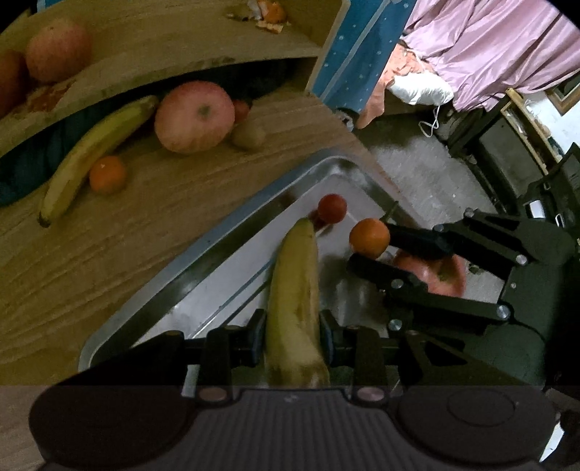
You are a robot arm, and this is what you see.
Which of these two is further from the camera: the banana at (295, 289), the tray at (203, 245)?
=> the tray
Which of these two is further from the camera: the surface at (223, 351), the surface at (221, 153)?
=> the surface at (221, 153)
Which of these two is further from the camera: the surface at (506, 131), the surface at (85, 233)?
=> the surface at (506, 131)
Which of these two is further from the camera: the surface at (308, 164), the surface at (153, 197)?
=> the surface at (308, 164)
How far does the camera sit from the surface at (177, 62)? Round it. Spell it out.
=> seventeen centimetres
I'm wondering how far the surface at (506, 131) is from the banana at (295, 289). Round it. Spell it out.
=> two hundred twenty-four centimetres
